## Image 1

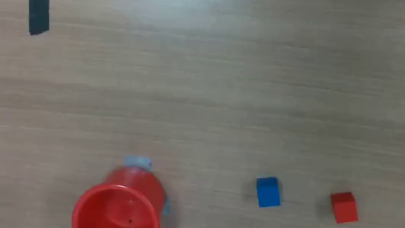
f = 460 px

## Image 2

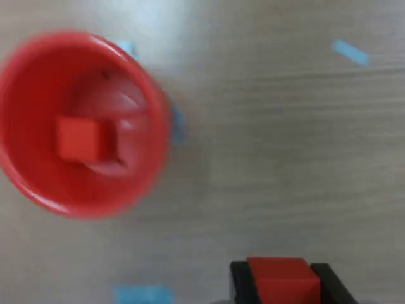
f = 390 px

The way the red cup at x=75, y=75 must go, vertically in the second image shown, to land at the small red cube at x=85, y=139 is down.
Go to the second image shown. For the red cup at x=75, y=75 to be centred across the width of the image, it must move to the right.
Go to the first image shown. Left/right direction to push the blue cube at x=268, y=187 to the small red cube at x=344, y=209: right.
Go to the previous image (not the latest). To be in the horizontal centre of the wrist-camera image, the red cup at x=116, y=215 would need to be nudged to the right.
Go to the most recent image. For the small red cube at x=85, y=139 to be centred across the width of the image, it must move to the right.
